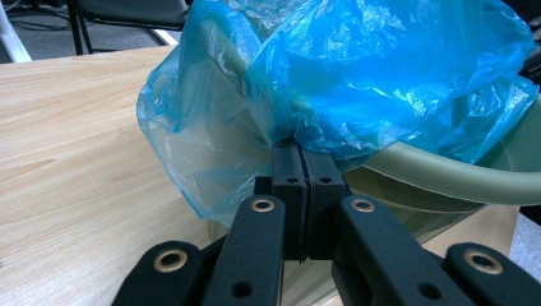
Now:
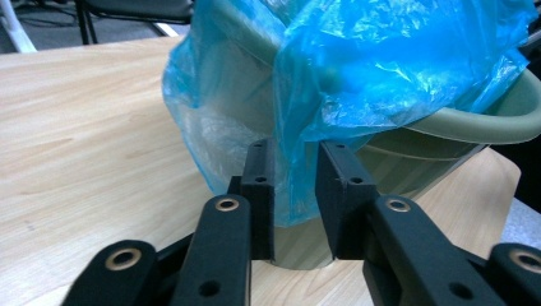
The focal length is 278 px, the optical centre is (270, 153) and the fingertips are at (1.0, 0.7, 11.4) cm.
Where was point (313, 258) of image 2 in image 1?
[315, 295]
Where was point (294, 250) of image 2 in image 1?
[293, 289]
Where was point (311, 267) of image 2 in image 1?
[311, 303]
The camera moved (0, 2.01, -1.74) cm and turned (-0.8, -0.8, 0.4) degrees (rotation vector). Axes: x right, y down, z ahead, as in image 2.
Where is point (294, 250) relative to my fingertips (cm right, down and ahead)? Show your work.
Match in image 1: (293, 289)
Lens distortion: small
Without the rotation = (293, 289) rotated by (0.8, 0.8, -0.4) degrees = (298, 284)
Parallax in y = 284 - 250 = 34 px
Pixels from centre = 284 - 153 = 131 px
Depth = (focal length * move down - pixels from centre * move ahead) / parallax = (278 * 2.01 - 131 * (-1.74)) / 34 = (558.78 - (-227.94)) / 34 = 786.72 / 34 = 23.1 cm
Right of the camera = (x - centre x) * depth / focal length = (294 - 270) * 23.1 / 278 = 2.0 cm
Down from the camera = (y - centre y) * depth / focal length = (250 - 153) * 23.1 / 278 = 8.1 cm
From the fingertips = (right, down, depth) - fingertips = (2.0, 8.1, 23.1) - (1.0, 0.7, 11.4) = (1.0, 7.4, 11.7) cm
Between the fingers? no
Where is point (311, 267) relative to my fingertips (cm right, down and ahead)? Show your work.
Match in image 1: (311, 303)
Lens distortion: small
Without the rotation = (311, 303) rotated by (0.8, 0.8, -0.4) degrees = (316, 298)
Parallax in y = 298 - 267 = 31 px
Pixels from centre = 298 - 153 = 145 px
Depth = (focal length * move down - pixels from centre * move ahead) / parallax = (278 * 2.01 - 145 * (-1.74)) / 31 = (558.78 - (-252.3)) / 31 = 811.08 / 31 = 26.2 cm
Right of the camera = (x - centre x) * depth / focal length = (311 - 270) * 26.2 / 278 = 3.9 cm
Down from the camera = (y - centre y) * depth / focal length = (267 - 153) * 26.2 / 278 = 10.7 cm
From the fingertips = (right, down, depth) - fingertips = (3.9, 10.7, 26.2) - (1.0, 0.7, 11.4) = (2.9, 10.0, 14.8) cm
Between the fingers? no
